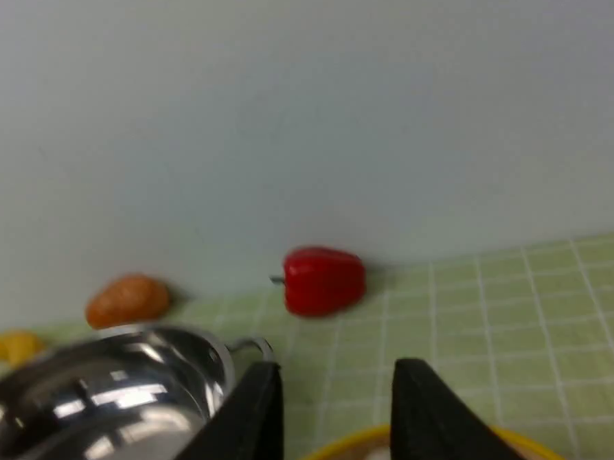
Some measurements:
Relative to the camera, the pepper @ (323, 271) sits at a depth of 63.3 centimeters.
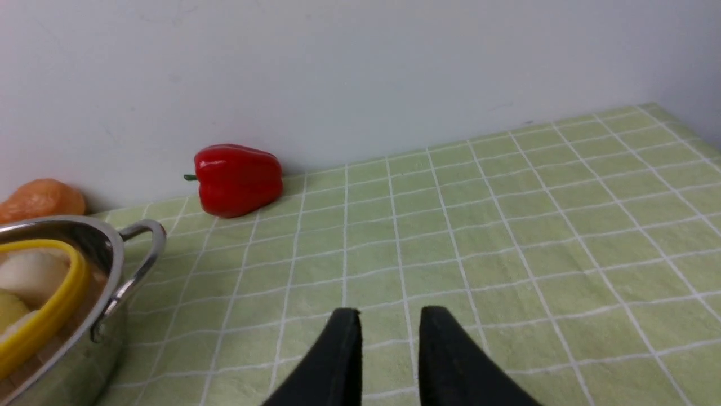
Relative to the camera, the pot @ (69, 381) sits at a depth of 32.2 centimeters.
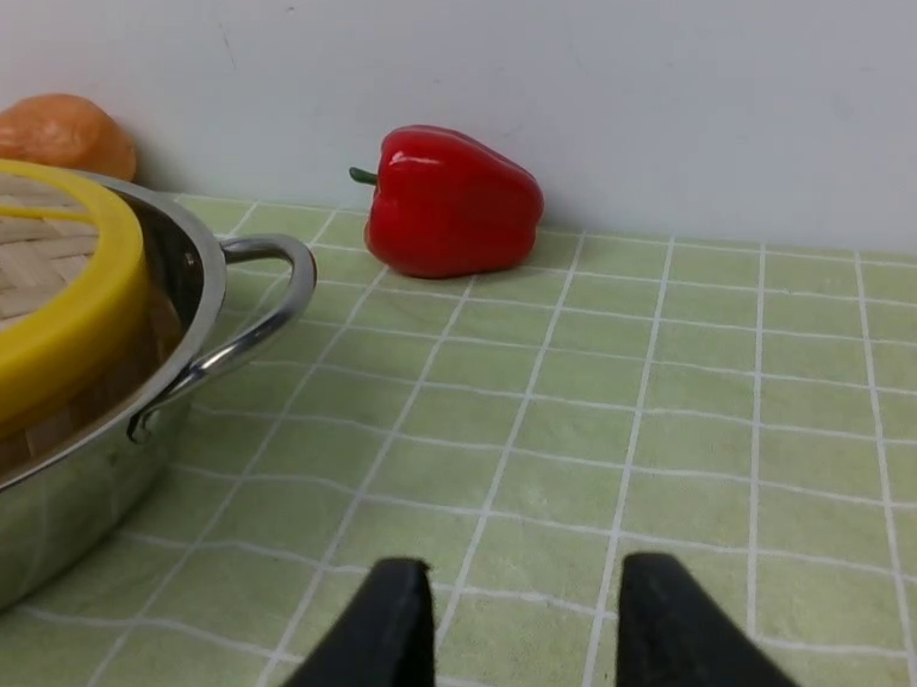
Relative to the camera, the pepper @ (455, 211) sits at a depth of 53.2 centimeters.
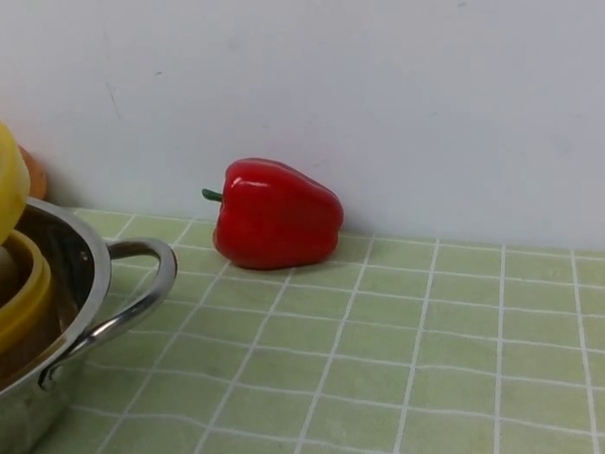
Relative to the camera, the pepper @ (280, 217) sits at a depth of 52.9 centimeters.
